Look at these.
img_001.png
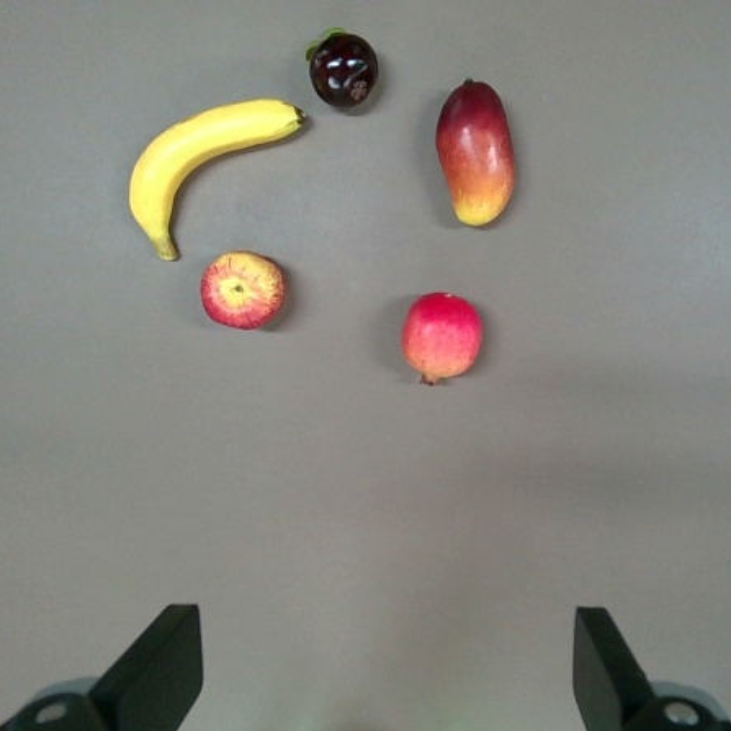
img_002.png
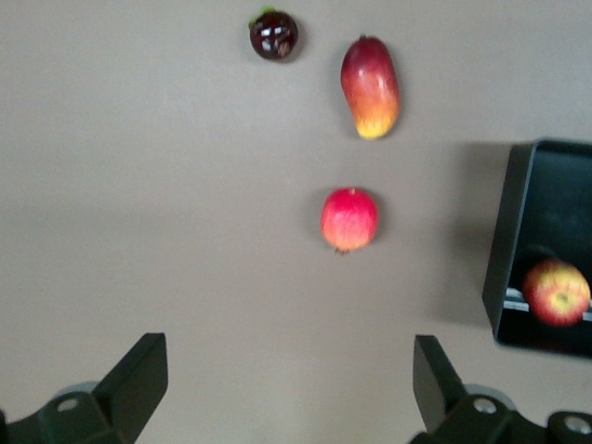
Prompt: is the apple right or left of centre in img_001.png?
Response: left

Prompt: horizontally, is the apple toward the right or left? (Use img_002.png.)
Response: right

